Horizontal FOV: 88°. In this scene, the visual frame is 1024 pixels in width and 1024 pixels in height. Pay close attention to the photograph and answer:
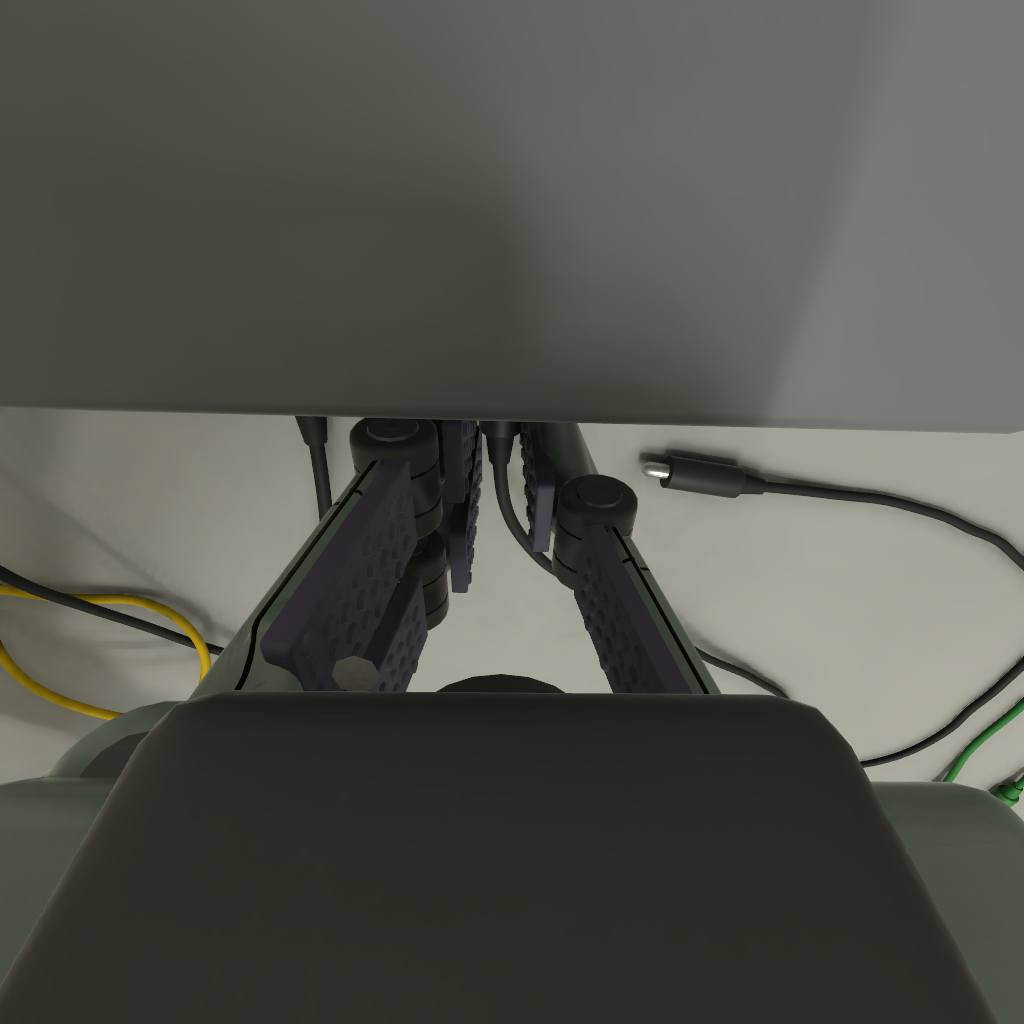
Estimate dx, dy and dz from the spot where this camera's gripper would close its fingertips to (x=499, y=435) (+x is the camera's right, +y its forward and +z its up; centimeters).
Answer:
(0.0, 0.6, 0.3)

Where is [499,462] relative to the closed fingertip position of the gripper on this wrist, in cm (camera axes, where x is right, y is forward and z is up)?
(-0.1, 1.5, -0.3)

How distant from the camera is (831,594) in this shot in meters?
0.245

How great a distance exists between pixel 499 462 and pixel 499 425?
0.044 ft

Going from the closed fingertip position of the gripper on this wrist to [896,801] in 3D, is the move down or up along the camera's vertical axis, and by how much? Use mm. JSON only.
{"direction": "down", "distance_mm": 40}

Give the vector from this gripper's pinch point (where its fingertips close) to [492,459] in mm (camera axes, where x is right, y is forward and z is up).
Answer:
(-3, 15, -3)

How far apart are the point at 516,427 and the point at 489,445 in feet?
0.033

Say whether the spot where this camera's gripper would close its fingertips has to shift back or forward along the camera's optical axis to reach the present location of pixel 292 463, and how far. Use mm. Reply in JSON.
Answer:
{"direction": "forward", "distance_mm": 66}

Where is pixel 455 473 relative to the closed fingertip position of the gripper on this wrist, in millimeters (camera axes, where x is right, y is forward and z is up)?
(-8, -31, -10)

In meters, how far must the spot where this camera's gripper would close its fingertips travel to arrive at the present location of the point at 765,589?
0.171

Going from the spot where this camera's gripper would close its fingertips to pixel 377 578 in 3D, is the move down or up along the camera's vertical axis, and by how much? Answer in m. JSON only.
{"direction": "down", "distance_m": 0.027}

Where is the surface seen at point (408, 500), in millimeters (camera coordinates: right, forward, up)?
(-17, 87, 2)

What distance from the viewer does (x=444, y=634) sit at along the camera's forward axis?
0.261 m

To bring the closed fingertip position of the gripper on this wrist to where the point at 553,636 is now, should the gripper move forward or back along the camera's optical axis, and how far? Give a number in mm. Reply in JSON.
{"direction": "forward", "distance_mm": 130}

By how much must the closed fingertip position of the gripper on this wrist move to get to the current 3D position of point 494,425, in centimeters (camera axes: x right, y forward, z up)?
(-0.2, 0.5, 0.5)

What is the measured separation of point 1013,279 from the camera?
0.208 feet

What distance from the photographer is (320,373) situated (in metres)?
0.070

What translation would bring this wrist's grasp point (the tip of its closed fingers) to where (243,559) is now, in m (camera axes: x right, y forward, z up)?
(-0.113, 0.096, -0.038)

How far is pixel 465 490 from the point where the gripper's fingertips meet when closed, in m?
0.031
